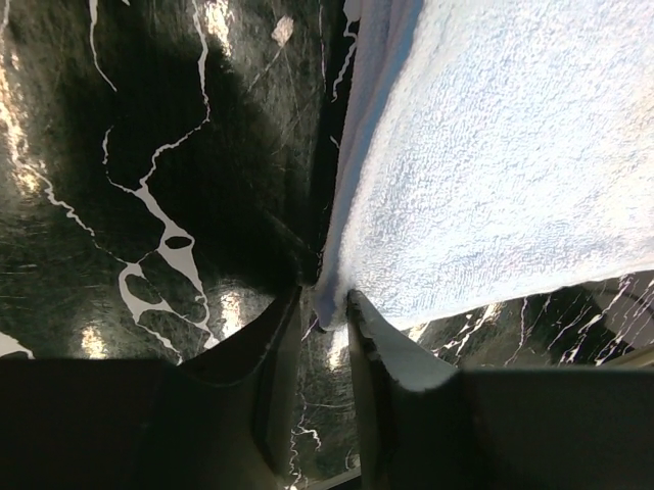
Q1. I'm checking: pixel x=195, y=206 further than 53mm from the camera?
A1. yes

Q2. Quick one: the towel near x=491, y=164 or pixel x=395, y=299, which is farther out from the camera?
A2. Pixel x=395, y=299 is deeper.

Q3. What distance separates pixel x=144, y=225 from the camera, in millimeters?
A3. Approximately 112mm.

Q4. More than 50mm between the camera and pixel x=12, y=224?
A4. yes

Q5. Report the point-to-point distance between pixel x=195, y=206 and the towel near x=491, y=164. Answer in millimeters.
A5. 101mm

